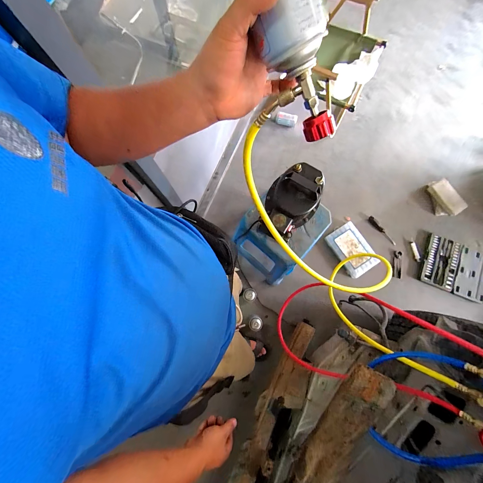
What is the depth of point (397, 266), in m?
1.314
